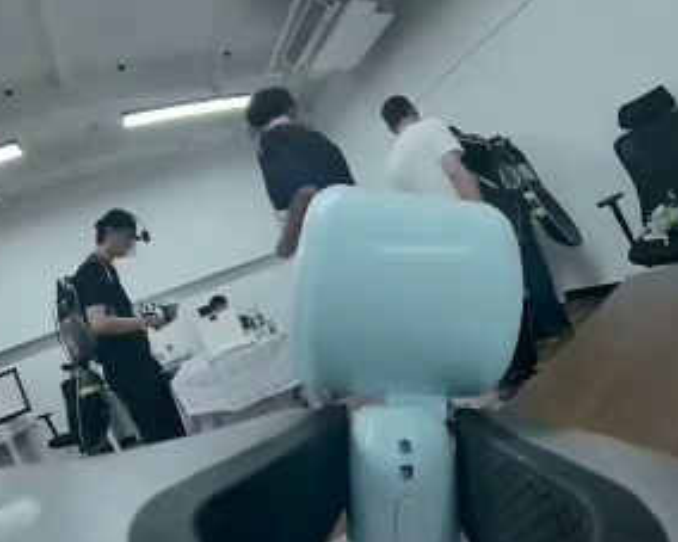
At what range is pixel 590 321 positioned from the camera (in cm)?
36.7

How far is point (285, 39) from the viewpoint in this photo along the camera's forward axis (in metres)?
2.923

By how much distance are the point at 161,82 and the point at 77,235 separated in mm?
2001

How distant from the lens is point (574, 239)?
1844 millimetres

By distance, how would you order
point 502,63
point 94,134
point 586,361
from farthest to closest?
point 94,134
point 502,63
point 586,361

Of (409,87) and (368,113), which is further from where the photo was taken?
(368,113)

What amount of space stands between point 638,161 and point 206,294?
4.376 m

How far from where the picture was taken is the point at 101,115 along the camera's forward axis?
3.364m

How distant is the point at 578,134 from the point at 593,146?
0.130m

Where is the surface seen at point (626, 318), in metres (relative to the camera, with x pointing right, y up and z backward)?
(0.313, -0.061, -0.323)

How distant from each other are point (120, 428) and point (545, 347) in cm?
416.8

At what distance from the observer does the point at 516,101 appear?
2256 mm

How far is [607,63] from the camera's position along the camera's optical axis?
1.576 meters

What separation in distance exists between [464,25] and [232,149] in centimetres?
335.0

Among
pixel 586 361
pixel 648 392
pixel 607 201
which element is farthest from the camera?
pixel 607 201

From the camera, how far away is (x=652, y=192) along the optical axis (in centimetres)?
148.1

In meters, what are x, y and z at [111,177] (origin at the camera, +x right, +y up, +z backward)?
(-2.771, 1.047, -4.026)

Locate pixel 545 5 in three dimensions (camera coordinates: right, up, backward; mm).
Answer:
(1307, 1742, -1748)

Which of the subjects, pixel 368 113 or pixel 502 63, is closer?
pixel 502 63

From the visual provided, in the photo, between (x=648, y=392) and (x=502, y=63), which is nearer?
(x=648, y=392)

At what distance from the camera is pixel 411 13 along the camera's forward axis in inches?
108.85

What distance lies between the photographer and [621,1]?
1333 mm

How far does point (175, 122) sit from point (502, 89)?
3666mm
